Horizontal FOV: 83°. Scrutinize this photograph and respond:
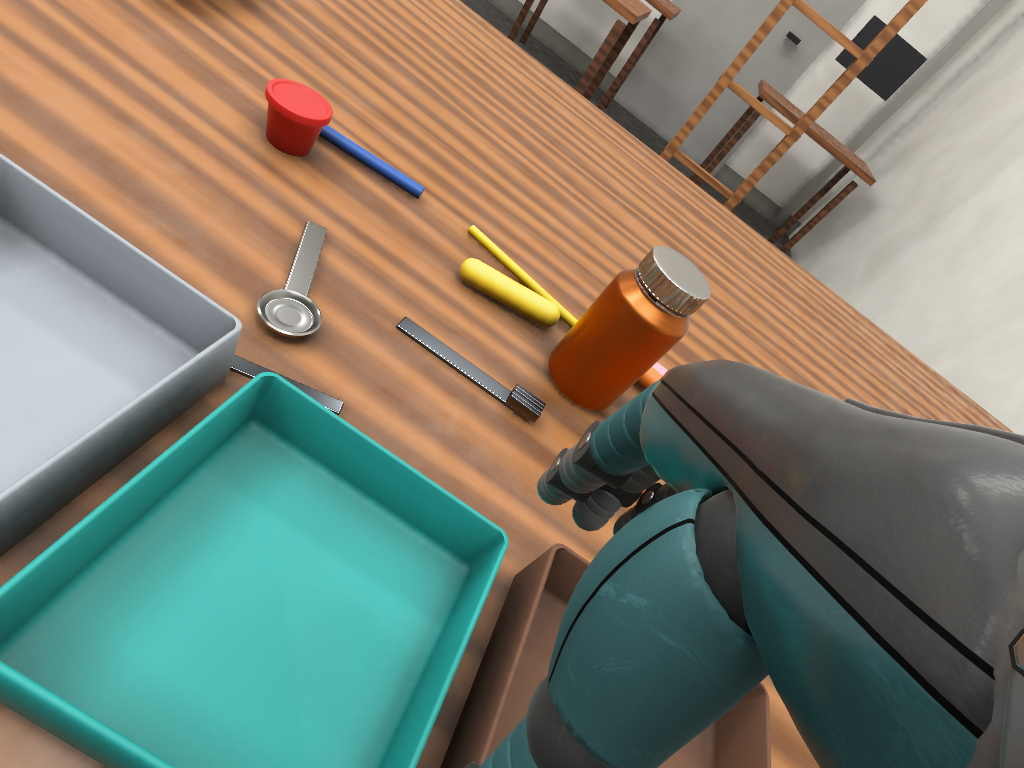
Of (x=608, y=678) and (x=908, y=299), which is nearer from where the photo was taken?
(x=608, y=678)

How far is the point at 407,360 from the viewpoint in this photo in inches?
20.97

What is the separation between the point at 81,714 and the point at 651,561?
0.27 m

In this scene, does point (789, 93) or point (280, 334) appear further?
point (789, 93)

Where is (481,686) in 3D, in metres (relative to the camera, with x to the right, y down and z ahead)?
(-0.019, 0.189, 0.359)

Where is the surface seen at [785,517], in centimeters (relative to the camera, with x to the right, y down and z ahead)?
(3.3, 1.6, 7.0)

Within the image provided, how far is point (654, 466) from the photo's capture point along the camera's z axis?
12.1 centimetres

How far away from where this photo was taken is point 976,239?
2.60 metres

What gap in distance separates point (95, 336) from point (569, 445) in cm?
39.8

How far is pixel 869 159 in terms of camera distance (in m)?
4.26

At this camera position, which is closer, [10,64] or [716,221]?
[10,64]

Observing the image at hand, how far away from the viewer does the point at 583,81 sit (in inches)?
119.57

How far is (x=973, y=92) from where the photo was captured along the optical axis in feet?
11.48

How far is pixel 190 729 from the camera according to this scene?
29.0 centimetres

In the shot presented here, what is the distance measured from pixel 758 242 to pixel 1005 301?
158.0cm

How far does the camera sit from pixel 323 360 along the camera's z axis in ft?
1.58

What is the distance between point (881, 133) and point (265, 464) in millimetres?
5068

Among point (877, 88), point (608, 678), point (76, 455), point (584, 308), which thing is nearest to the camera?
point (608, 678)

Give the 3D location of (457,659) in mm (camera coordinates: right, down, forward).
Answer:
(-31, 155, 323)

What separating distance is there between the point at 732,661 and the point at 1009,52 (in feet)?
16.00

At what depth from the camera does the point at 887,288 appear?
298.2 centimetres

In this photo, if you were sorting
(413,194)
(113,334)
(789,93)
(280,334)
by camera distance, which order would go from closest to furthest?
(113,334), (280,334), (413,194), (789,93)

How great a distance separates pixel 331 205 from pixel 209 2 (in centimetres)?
38.6
